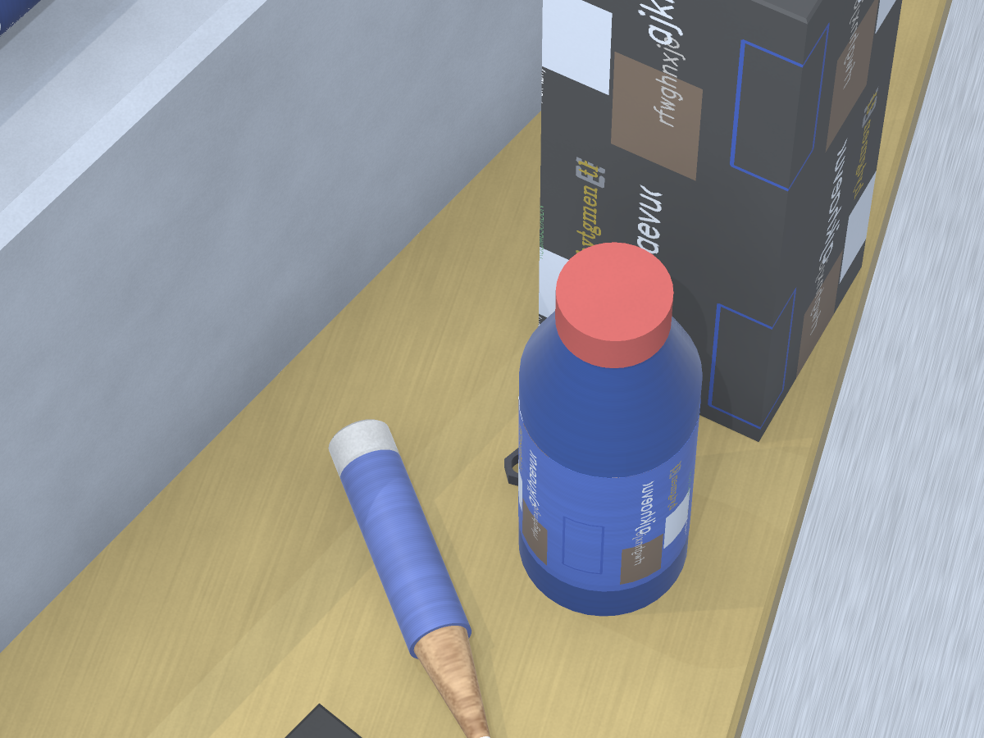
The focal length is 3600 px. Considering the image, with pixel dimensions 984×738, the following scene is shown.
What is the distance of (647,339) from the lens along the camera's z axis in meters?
0.913

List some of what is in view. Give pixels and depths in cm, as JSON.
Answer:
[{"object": "bottle", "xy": [608, 435], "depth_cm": 93.5}]

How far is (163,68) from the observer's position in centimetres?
90.7

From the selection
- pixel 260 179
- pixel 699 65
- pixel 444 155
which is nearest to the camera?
pixel 699 65

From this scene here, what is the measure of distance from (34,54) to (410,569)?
225 mm

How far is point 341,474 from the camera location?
1.027 meters

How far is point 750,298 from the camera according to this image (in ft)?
3.234

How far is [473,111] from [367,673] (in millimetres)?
174

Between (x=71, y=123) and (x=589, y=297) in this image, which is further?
(x=71, y=123)

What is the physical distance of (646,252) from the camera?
0.923 metres

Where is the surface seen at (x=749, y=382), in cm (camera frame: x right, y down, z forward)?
(7.3, 0.4, 102.1)

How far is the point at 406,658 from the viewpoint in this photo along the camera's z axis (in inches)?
39.74

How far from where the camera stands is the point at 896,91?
111.2cm

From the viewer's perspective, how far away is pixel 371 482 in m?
1.019

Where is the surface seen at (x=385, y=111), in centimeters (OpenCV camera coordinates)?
(-3.0, -7.3, 101.6)

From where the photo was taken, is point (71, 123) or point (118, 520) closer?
point (118, 520)

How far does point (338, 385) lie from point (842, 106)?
18.8cm

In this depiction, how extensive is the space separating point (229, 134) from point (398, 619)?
5.92 inches
